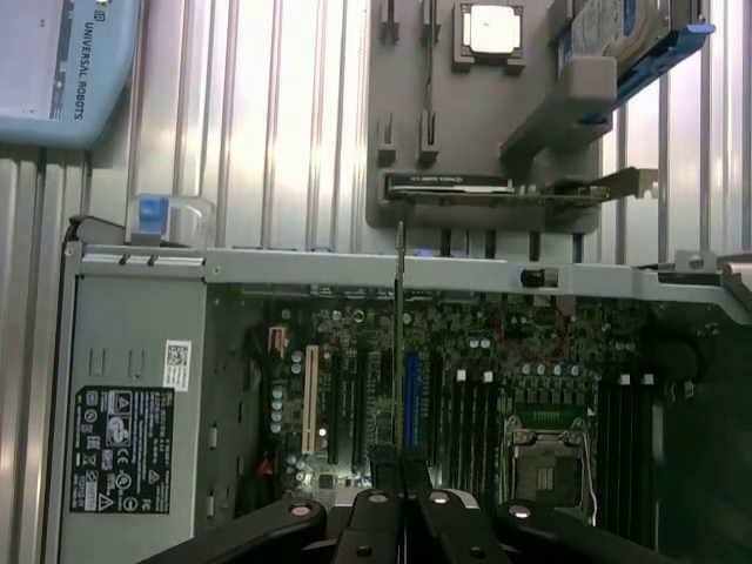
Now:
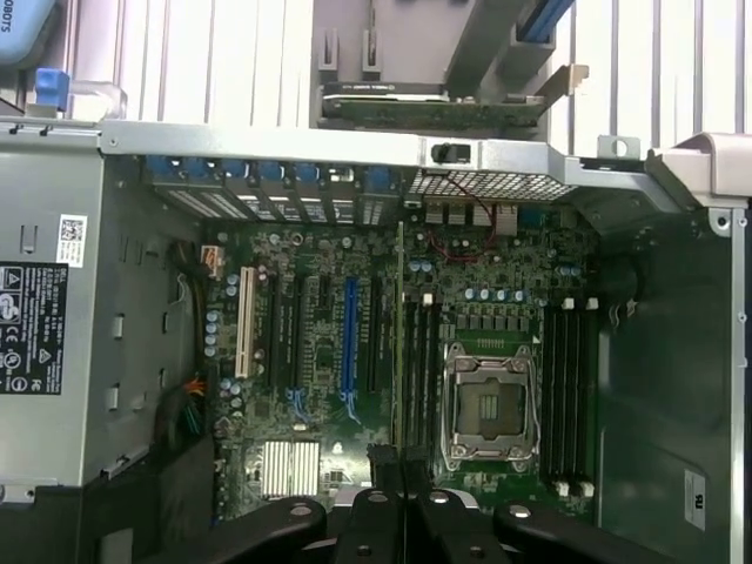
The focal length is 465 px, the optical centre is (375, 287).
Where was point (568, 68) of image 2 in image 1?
[636, 171]
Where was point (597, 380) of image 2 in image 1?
[651, 452]
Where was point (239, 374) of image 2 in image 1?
[305, 451]
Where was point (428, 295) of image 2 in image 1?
[488, 373]
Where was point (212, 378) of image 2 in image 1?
[278, 455]
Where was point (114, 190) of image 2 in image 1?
[212, 310]
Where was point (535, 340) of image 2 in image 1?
[589, 412]
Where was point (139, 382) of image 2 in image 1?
[225, 479]
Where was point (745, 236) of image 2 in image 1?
out of view
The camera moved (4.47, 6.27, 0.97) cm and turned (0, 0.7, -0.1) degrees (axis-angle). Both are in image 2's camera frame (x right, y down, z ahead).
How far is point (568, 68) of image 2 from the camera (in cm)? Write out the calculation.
In image 1: (636, 171)
Lens distortion: small
With the camera's turn undone = (636, 171) rotated by (0, -0.7, 0.1) degrees = (629, 172)
Disparity in y = 172 − 68 = 104 px
Pixels from centre = 172 − 287 = -115 px
Depth = (focal length × move down − pixels from centre × move ahead) / disparity = (465 × 6.27 − (-115) × 0.97) / 104 = (2915.55 − (-111.55)) / 104 = 3027.1 / 104 = 29.1 cm
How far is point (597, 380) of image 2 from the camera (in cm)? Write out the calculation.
In image 1: (651, 452)
Lens distortion: small
With the camera's turn undone = (651, 452) rotated by (0, -0.7, 0.1) degrees = (643, 451)
Disparity in y = 451 − 380 = 71 px
Pixels from centre = 451 − 287 = 164 px
Depth = (focal length × move down − pixels from centre × move ahead) / disparity = (465 × 6.27 − 164 × 0.97) / 71 = (2915.55 − 159.08) / 71 = 2756.47 / 71 = 38.8 cm
